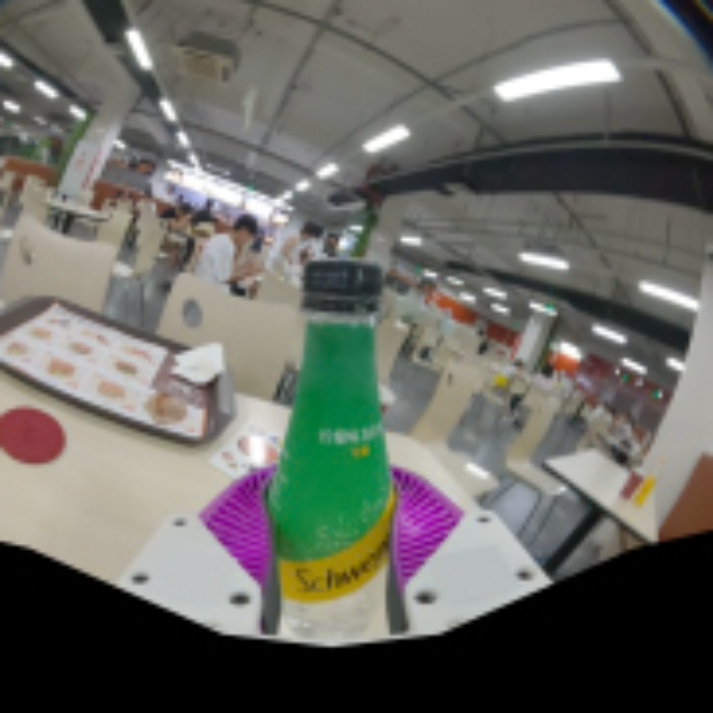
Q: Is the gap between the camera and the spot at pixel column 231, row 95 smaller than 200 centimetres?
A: no
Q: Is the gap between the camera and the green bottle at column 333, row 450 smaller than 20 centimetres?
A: yes
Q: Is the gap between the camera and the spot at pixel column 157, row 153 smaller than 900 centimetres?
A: yes
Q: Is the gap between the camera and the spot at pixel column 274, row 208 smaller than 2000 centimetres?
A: yes
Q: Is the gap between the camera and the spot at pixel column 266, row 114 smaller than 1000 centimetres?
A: yes
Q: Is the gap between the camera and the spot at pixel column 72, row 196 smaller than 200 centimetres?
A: no
